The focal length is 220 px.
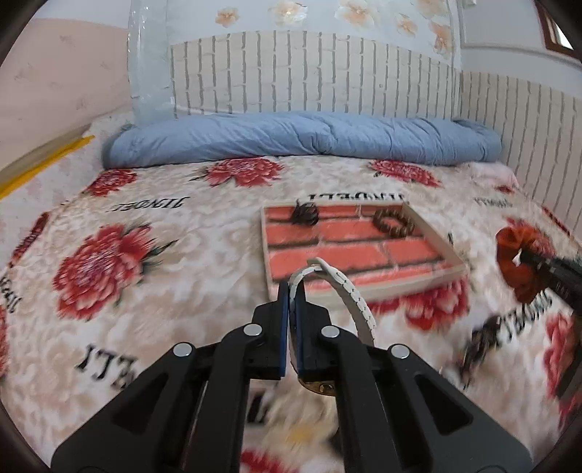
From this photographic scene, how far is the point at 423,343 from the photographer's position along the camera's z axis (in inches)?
8.92

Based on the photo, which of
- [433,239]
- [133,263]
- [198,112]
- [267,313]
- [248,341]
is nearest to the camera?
[248,341]

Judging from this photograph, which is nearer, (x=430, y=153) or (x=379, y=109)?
(x=430, y=153)

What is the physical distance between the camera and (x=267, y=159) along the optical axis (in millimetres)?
786

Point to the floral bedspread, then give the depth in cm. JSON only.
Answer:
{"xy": [181, 237], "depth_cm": 39.8}

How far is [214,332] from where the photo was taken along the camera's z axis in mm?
243

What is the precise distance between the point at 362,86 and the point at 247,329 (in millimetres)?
1351

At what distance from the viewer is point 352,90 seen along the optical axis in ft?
3.444

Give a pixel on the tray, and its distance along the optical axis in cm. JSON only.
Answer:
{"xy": [439, 242], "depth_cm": 36.7}

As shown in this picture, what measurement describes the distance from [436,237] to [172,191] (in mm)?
665

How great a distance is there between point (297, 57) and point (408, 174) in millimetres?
840

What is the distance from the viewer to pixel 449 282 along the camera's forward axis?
0.304m

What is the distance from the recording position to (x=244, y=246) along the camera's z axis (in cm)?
37.6

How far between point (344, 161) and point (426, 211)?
38.3 cm

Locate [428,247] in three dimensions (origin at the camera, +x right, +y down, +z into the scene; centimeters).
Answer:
(27.2, 3.1, 38.5)

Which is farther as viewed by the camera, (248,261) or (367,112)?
(367,112)

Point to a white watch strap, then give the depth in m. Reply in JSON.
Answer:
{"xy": [349, 291], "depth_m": 0.113}

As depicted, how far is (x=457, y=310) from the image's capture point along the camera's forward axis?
0.858 feet

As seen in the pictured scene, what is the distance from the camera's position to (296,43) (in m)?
0.875

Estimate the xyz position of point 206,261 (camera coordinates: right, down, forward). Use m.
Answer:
(-0.137, 0.047, 0.346)
